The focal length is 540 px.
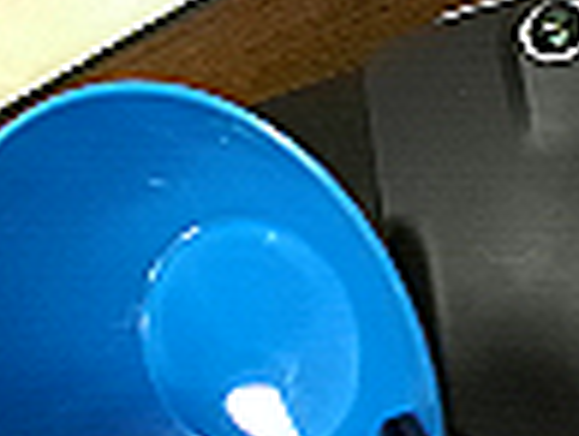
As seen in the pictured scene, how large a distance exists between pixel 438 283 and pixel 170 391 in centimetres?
27.9

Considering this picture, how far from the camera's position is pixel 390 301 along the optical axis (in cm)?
14.1

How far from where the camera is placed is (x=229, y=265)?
7.93 inches

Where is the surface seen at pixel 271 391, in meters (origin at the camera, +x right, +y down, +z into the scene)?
(-0.006, 0.061, 0.193)

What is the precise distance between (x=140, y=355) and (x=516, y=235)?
0.31m

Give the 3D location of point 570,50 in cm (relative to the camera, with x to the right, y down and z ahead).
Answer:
(22.7, -13.6, 41.5)

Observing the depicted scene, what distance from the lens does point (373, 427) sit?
0.17m

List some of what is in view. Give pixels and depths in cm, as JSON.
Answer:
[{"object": "bright blue bowl", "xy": [152, 295], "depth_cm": 21.5}]

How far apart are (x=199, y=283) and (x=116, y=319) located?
3.4 centimetres

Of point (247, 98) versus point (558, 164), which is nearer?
point (558, 164)

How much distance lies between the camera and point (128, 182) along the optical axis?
0.631 ft

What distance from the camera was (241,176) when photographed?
18.2 centimetres

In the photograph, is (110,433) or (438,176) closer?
(110,433)

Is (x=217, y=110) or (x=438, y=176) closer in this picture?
(x=217, y=110)

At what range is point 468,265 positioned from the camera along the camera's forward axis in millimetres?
424

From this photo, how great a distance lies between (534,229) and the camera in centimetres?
40.3

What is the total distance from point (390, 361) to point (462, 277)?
0.28 meters

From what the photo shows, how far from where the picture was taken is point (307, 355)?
18.5cm
